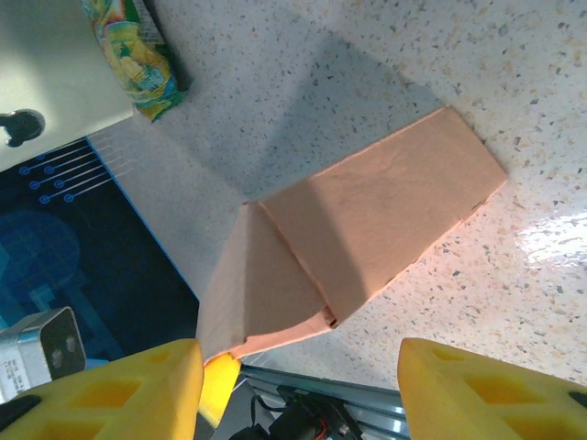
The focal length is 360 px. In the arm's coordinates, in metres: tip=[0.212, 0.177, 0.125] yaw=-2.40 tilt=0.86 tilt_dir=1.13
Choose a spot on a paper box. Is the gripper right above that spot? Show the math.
Paper box: at (313, 249)
Going straight down, the gripper lands at: (380, 284)
Error right in the picture: about -0.017 m
Error up in the picture: about 0.011 m
Picture right, in the arm's axes = (cos(yaw), sin(yaw)) = (cos(-2.40), sin(-2.40)) = (-0.737, -0.675)
Picture up, in the arm's axes = (-sin(yaw), cos(yaw)) = (0.675, -0.737)
Move = error right * picture right + error up * picture up = -0.017 * (-0.737, -0.675) + 0.011 * (0.675, -0.737) = (0.020, 0.003) m
Target = tip + move = (0.212, 0.177) + (0.020, 0.003) = (0.232, 0.180) m
Length of the move = sqrt(0.020^2 + 0.003^2) = 0.02022 m
Lined up (within 0.02 m)? 0.02022 >= 0.02, so no
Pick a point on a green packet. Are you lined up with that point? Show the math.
Green packet: at (133, 46)
Going straight down, the gripper lands at: (380, 284)
Error right in the picture: about -0.263 m
Error up in the picture: about 0.005 m
Picture right, in the arm's axes = (cos(yaw), sin(yaw)) = (cos(-2.40), sin(-2.40)) = (-0.737, -0.675)
Picture up, in the arm's axes = (-sin(yaw), cos(yaw)) = (0.675, -0.737)
Move = error right * picture right + error up * picture up = -0.263 * (-0.737, -0.675) + 0.005 * (0.675, -0.737) = (0.197, 0.174) m
Target = tip + move = (0.212, 0.177) + (0.197, 0.174) = (0.409, 0.351) m
Length of the move = sqrt(0.197^2 + 0.174^2) = 0.263 m
Lined up (within 0.02 m)? 0.263 >= 0.02, so no
